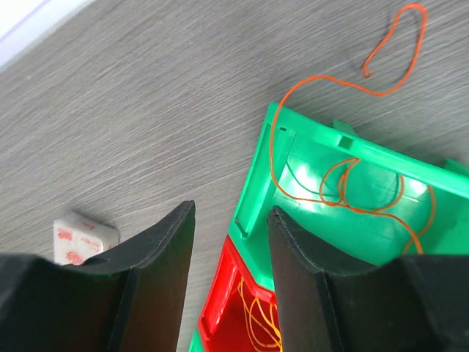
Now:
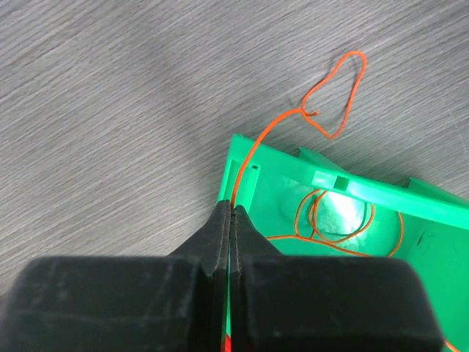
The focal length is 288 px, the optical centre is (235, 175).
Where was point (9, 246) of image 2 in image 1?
[104, 178]
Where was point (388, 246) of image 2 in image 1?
[420, 227]
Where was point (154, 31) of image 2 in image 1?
[223, 13]
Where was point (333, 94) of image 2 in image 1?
[376, 72]
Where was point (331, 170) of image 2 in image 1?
[342, 132]
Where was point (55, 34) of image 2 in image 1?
[150, 16]
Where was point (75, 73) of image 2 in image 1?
[160, 47]
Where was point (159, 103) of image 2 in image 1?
[221, 73]
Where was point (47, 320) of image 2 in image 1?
on the gripper
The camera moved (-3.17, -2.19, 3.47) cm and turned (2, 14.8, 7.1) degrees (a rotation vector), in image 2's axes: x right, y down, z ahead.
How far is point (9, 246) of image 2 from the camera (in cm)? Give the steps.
Match in image 1: (104, 178)
Lens distortion: small
Without the rotation = (104, 178) rotated by (-2, -14.8, -7.1) degrees = (2, 214)
Shift in y = 214 - 246 = -32 px
Pixels from centre = 214 - 175 = 39 px
Depth = (focal length * move down - pixels from centre * move ahead) / shift = (288 * (-2.19) - 39 * 3.47) / (-32) = (-630.72 - 135.33) / (-32) = -766.05 / (-32) = 23.9 cm
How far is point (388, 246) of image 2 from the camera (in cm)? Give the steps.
Match in image 1: (420, 227)
Lens distortion: small
Without the rotation = (420, 227) rotated by (-2, -14.8, -7.1) degrees = (334, 214)
Shift in x = 334 - 388 = -54 px
Pixels from centre = 334 - 235 = 99 px
Depth = (focal length * move right - pixels from centre * move ahead) / shift = (288 * (-3.17) - 99 * 3.47) / (-54) = (-912.96 - 343.53) / (-54) = -1256.49 / (-54) = 23.3 cm
